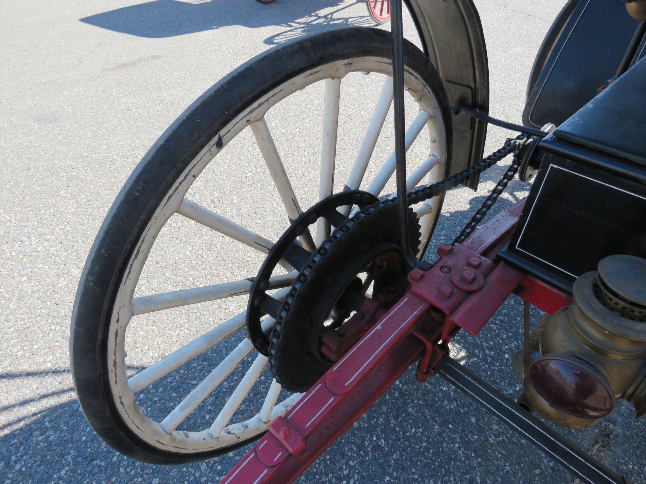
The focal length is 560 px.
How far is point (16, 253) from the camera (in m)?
1.749
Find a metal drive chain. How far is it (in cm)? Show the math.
Location: (363, 220)
Edges: (270, 330), (524, 135)
Size in the image = √((524 - 270)² + (330 - 135)²) = 320 px
Actual size ≈ 55.2 cm
Depth = focal length × actual size / size in the image = 560 × 55.2 / 320 = 96.6 cm
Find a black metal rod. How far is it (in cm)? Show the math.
Location: (498, 121)
Edges: (453, 107), (546, 135)
Size in the image = √((546 - 453)² + (135 - 107)²) = 97 px
Actual size ≈ 22.5 cm
Depth = focal length × actual size / size in the image = 560 × 22.5 / 97 = 129.9 cm
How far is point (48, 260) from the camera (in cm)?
172.8
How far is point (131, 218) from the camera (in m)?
0.776
